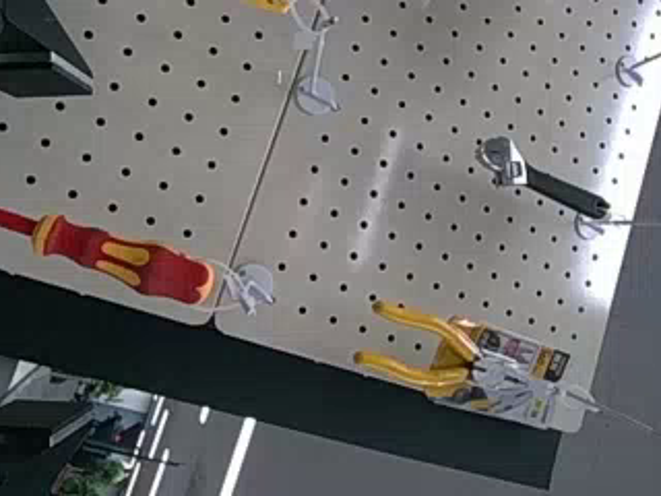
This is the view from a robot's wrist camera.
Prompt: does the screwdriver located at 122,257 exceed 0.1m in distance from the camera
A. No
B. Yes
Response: B

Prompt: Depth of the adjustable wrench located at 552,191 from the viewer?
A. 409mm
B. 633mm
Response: A

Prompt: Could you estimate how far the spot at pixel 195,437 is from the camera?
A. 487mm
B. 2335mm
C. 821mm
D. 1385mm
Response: A

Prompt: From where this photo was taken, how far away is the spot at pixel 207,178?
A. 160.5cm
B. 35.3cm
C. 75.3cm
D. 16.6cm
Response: B

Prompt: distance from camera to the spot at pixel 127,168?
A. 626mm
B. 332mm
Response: B

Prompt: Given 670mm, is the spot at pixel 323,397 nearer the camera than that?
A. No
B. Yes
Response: B

